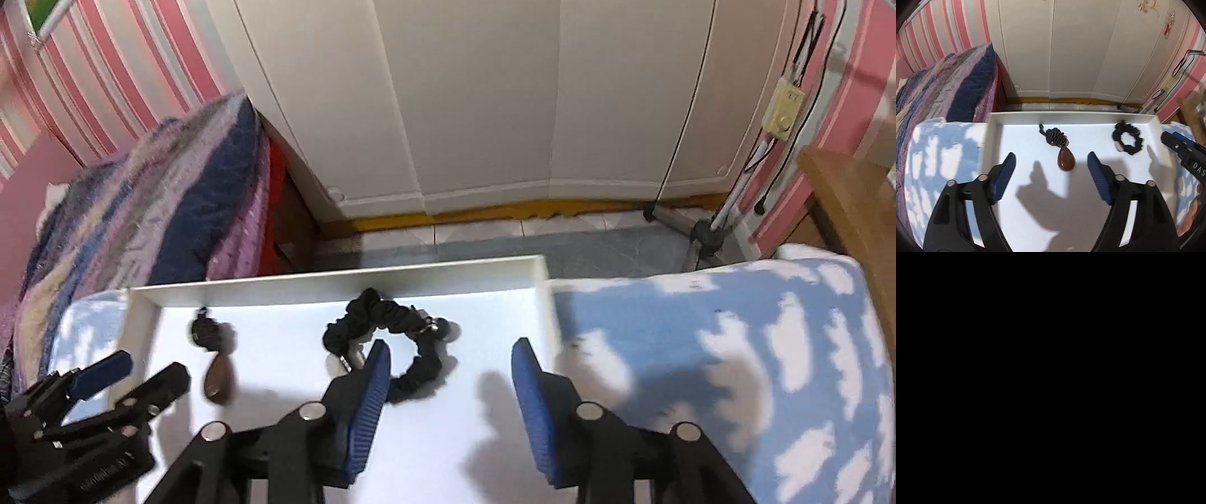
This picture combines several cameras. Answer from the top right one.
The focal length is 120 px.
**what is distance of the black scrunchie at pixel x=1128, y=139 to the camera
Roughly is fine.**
19 cm

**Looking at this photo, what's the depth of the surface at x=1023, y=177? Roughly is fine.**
15 cm

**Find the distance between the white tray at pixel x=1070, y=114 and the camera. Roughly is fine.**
18 cm

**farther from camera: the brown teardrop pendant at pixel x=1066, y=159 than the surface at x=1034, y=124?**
no

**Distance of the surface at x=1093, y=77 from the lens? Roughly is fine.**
89 cm

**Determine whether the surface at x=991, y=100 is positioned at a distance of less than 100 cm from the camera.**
yes

